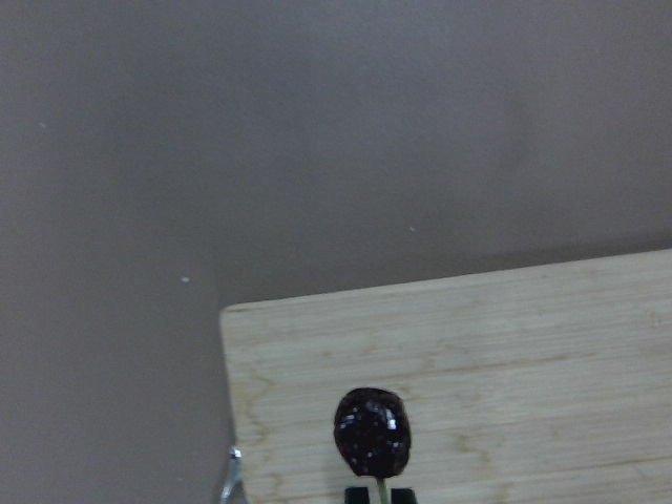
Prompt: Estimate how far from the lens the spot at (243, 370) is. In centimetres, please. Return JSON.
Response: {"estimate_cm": 21.5}

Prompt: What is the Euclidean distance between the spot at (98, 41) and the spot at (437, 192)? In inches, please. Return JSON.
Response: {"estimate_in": 7.1}

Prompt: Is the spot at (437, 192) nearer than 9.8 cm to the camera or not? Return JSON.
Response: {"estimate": false}

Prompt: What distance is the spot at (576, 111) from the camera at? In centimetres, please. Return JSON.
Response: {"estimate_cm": 22.7}

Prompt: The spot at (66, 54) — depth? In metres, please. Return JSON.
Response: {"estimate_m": 0.237}

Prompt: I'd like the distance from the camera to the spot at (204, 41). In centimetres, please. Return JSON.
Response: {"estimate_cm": 23.4}

